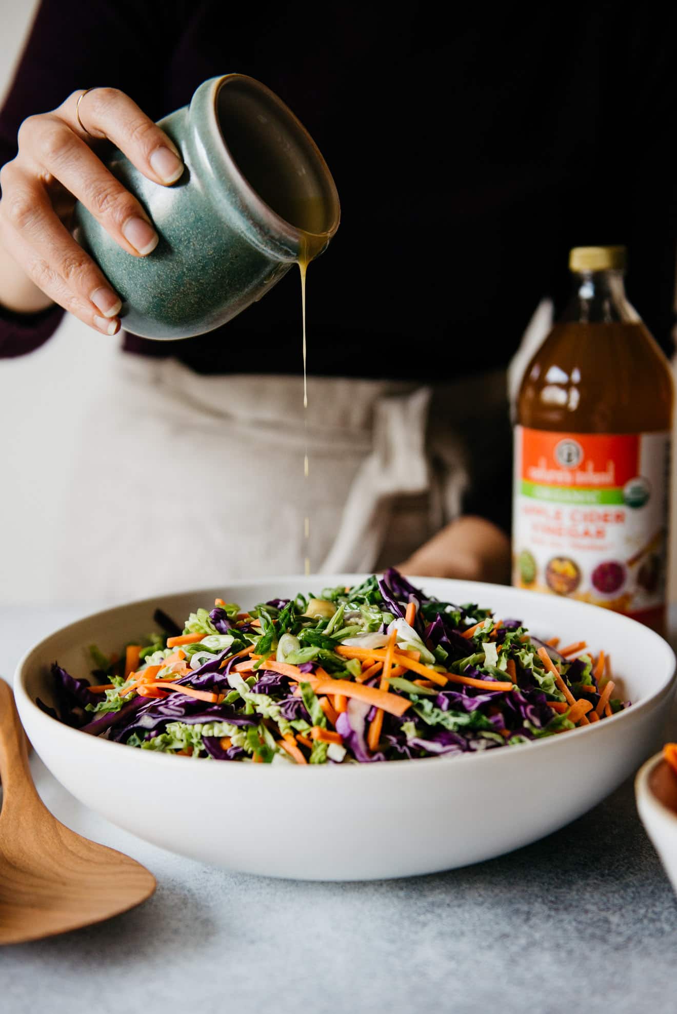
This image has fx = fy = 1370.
<question>Find which of the yellow bottle cap and the beige apron lies farther from the camera.</question>
<answer>It's the beige apron.</answer>
<question>The green ceramic bowl at (219, 212) — depth?</question>
<answer>Looks like 53.8 cm.</answer>
<question>What is the Euclidean distance between the drip of oil at (303, 262) and the yellow bottle cap at (597, 259)?</question>
<answer>Best guess: 18.3 cm.</answer>
